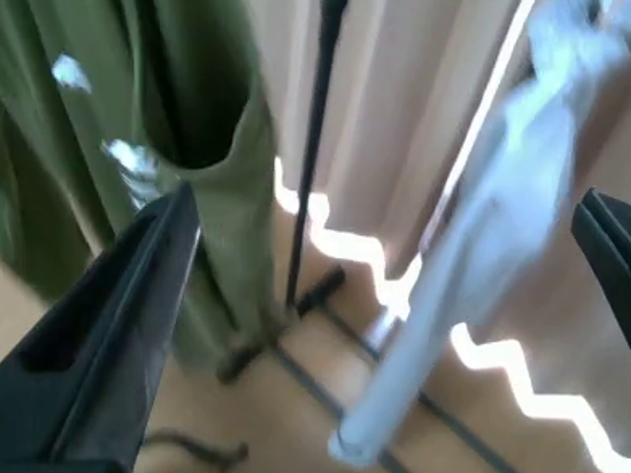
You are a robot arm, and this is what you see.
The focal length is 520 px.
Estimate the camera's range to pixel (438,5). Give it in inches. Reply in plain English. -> Measured from the camera, pixel (438,5) is 27.0 in away.
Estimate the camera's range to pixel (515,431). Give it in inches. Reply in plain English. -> Measured from the camera, pixel (515,431) is 40.5 in away.
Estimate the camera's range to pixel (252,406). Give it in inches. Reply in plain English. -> Measured from the camera, pixel (252,406) is 43.7 in away.
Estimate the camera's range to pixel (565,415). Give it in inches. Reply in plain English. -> Measured from the camera, pixel (565,415) is 41.1 in away.
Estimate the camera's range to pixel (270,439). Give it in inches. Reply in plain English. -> Measured from the camera, pixel (270,439) is 42.3 in away.
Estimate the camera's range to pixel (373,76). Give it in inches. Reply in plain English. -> Measured from the camera, pixel (373,76) is 30.7 in away.
